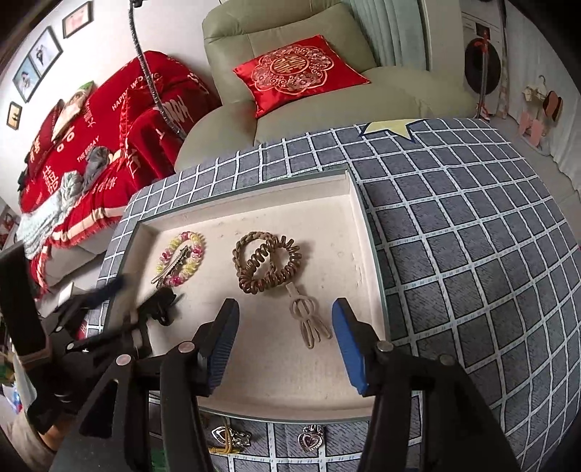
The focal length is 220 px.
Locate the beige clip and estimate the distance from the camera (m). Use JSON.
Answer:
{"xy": [309, 319], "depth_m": 0.170}

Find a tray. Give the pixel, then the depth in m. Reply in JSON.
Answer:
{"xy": [366, 232], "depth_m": 0.169}

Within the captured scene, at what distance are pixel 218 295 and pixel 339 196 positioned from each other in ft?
0.529

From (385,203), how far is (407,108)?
469mm

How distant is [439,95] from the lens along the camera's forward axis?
0.426 m

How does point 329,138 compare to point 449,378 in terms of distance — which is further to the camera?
point 329,138

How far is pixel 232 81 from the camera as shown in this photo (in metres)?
0.779

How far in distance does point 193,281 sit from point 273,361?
0.120 metres

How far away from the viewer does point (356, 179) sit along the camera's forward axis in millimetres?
239

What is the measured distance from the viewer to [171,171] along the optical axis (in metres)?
0.749

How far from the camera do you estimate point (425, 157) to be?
23.0 cm

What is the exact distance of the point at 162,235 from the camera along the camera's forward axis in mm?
285

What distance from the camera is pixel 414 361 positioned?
0.067m

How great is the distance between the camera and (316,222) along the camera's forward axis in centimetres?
22.1

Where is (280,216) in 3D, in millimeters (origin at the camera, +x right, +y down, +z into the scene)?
(-4, -33, 237)

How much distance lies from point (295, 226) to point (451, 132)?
0.298 metres

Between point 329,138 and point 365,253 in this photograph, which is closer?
point 365,253

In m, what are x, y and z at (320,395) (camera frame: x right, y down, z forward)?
(0.027, 0.109, 0.138)
